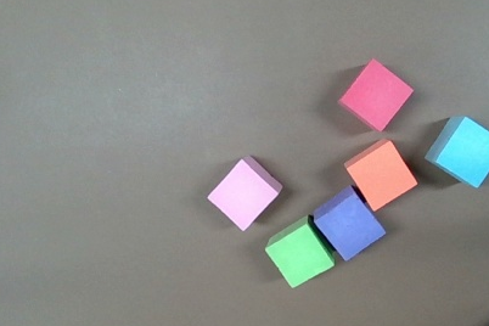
Depth reading at the orange foam cube seen at (378,170)? A rough figure will do. Estimated at 54 centimeters.
Length of the straight line joining the green cube seen at (297,249) and the purple block seen at (346,220)? A rough figure will do. I'd say 7 centimeters.
Determine the physical width of the green cube seen at (297,249). A rough figure will do. Somewhere near 6 centimeters.
